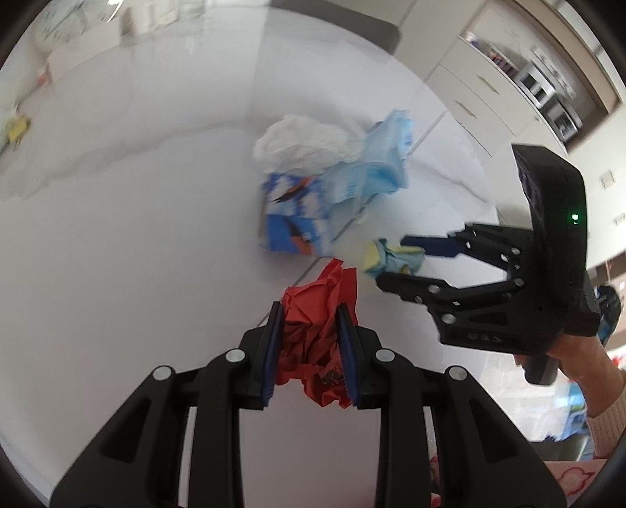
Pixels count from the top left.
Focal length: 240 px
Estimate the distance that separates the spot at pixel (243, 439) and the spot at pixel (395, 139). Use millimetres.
Between the spot at pixel (243, 439) and the spot at pixel (395, 139), the distance is 299mm.
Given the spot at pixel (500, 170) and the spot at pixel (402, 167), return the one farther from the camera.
Checking the spot at pixel (500, 170) against the spot at pixel (402, 167), the farther from the camera turns out to be the spot at pixel (500, 170).
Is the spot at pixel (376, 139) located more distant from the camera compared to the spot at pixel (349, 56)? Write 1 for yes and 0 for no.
0
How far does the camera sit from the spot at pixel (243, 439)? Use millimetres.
The distance between the lens and the spot at pixel (243, 439) is 139mm.
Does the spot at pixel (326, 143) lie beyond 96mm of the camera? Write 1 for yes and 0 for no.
1
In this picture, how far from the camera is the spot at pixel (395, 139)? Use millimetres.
The distance from the camera to the spot at pixel (395, 139) is 211mm.
